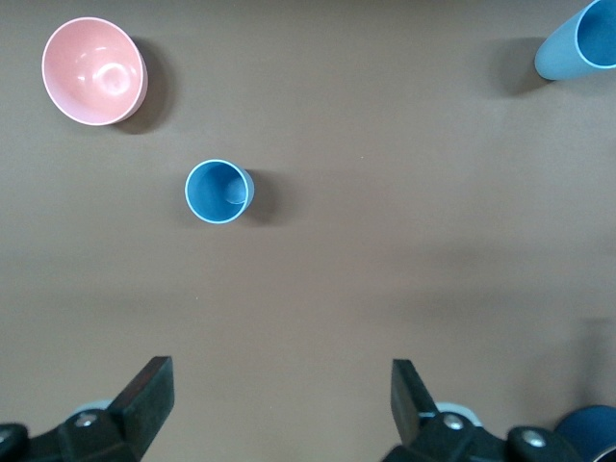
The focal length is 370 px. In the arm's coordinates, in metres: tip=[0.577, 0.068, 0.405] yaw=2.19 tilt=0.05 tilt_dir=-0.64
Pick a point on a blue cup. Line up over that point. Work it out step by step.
Blue cup: pixel (218, 190)
Spot straight below the gripper: (312, 236)
Error right in the picture ≈ -0.138 m
Error up in the picture ≈ 0.072 m
Picture right, in the arm's axes = (cos(yaw), sin(yaw)) = (cos(2.19), sin(2.19)) = (-0.580, 0.814)
Picture up, in the arm's axes = (-sin(yaw), cos(yaw)) = (-0.814, -0.580)
Move = error right · picture right + error up · picture up = -0.138 · (-0.580, 0.814) + 0.072 · (-0.814, -0.580) = (0.021, -0.154) m
Goal = tip + move = (0.577, 0.068) + (0.021, -0.154) = (0.598, -0.086) m
Distance to move = √(0.021² + (-0.154)²) = 0.155 m
Lined up before the move (within 0.02 m)? 0.155 ≥ 0.02, so no
